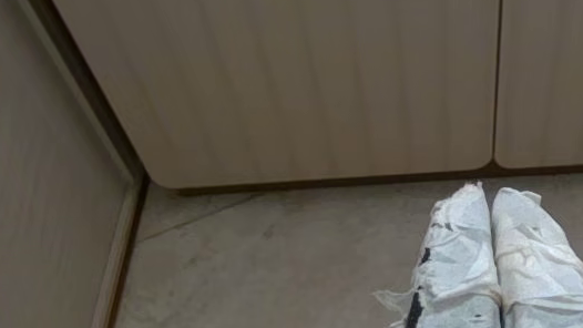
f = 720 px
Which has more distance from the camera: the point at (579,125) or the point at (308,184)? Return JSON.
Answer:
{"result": "point at (308,184)"}
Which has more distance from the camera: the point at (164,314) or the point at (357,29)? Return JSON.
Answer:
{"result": "point at (164,314)"}
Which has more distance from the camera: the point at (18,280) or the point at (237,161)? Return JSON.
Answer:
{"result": "point at (237,161)"}
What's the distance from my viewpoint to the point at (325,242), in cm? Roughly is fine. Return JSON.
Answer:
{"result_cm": 90}
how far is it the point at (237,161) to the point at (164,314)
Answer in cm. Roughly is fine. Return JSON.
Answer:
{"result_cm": 20}
